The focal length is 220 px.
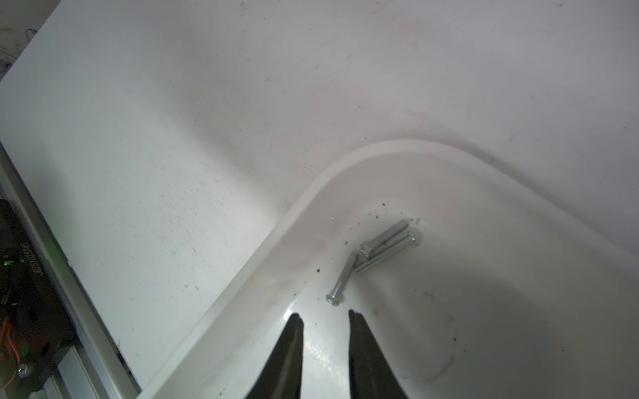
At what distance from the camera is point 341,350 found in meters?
0.138

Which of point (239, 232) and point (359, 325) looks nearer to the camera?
point (359, 325)

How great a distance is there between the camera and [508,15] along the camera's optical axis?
15.6 cm

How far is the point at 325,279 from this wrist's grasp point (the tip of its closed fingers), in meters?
0.053

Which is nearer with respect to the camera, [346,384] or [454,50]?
[346,384]

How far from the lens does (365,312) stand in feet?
0.455

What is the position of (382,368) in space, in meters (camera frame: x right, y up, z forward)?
(0.018, -0.046, 0.065)

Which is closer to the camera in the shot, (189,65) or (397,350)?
(397,350)

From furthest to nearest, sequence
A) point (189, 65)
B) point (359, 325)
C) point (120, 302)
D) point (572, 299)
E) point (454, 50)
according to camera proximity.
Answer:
point (189, 65)
point (120, 302)
point (454, 50)
point (572, 299)
point (359, 325)

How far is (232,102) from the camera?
197mm

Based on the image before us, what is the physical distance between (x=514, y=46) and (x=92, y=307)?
0.378 m

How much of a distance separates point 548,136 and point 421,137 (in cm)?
7.2

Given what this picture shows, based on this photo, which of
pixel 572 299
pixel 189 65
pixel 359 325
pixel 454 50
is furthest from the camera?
pixel 189 65

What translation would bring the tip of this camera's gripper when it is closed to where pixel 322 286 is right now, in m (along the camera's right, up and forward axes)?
(0.002, -0.003, 0.052)

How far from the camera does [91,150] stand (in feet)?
0.752

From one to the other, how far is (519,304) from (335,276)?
0.102 m

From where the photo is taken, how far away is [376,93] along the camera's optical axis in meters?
0.167

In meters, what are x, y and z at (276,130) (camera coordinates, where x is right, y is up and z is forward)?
(-0.034, 0.052, 0.181)

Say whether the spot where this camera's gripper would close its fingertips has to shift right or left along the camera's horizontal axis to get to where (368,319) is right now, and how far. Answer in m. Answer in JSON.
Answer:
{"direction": "right", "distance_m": 0.029}

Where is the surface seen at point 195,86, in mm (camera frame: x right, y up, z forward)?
(-117, 99, 211)

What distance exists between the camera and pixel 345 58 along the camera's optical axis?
17.9cm

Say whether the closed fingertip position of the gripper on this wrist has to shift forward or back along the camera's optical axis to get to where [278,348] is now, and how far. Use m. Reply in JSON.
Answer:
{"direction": "back", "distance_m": 0.021}

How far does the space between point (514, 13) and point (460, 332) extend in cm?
20.1

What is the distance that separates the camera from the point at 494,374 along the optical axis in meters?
0.119

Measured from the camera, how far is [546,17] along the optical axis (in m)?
0.150

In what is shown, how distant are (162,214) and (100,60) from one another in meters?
0.208

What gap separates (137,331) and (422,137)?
0.840 feet
